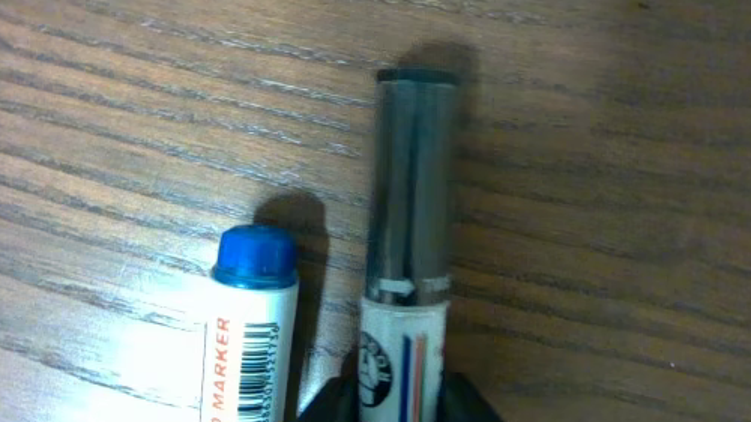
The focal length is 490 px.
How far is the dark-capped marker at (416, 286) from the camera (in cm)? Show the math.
True size: about 1.4 cm
Edges: (364, 283), (447, 288)
Size in pixels = sqrt((447 - 364)^2 + (288 - 283)^2) = 83 px
Distance from the camera = focal length * true size / size in pixels = 490 * 1.4 / 83 = 8.3 cm
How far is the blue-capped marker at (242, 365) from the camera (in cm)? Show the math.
True size: about 1.5 cm
Edges: (203, 361), (288, 371)
Size in pixels = sqrt((288 - 203)^2 + (371 - 361)^2) = 86 px
Distance from the camera = focal length * true size / size in pixels = 490 * 1.5 / 86 = 8.5 cm
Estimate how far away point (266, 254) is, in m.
0.082
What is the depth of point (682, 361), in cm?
9.5
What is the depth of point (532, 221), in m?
0.092
